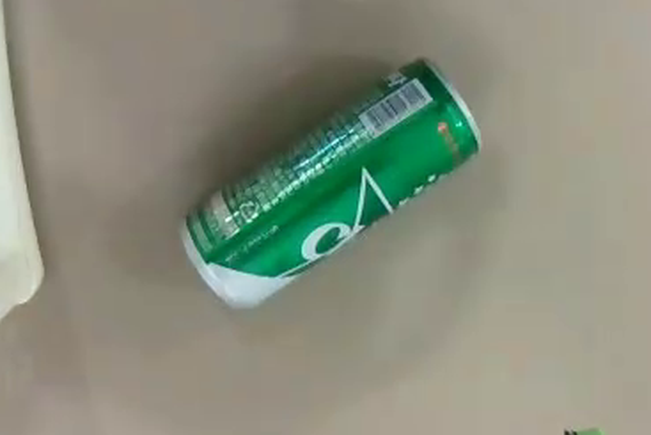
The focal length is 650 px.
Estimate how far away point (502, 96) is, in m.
0.309
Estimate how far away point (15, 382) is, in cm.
32.0
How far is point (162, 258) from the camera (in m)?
0.311
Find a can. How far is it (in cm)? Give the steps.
Pixel: (334, 185)
Edges: (198, 274), (460, 97)
Size in the image = sqrt((460 - 198)^2 + (274 - 97)^2) = 316 px
Actual size ≈ 13.1 cm
Distance = focal length * actual size / size in the image = 650 * 13.1 / 316 = 26.9 cm
